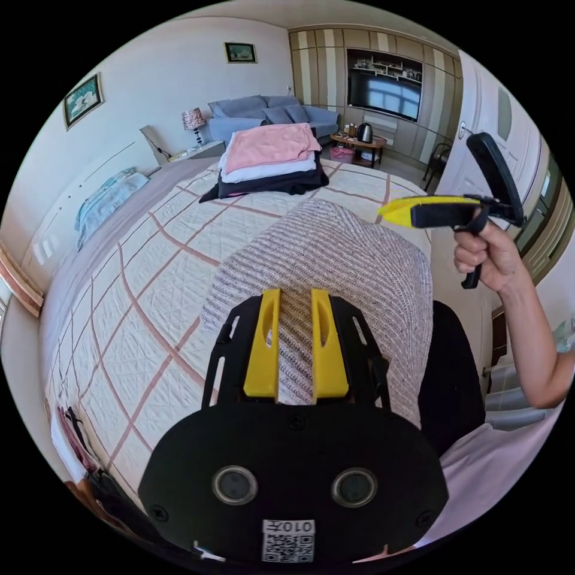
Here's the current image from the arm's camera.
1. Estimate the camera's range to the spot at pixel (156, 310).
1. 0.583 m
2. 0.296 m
2
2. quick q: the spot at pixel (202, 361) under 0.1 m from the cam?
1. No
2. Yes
1
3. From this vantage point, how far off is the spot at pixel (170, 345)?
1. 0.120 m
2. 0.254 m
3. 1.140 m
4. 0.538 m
2
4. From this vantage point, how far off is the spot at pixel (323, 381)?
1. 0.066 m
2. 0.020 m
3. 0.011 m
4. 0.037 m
1
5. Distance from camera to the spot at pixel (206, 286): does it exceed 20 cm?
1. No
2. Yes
2
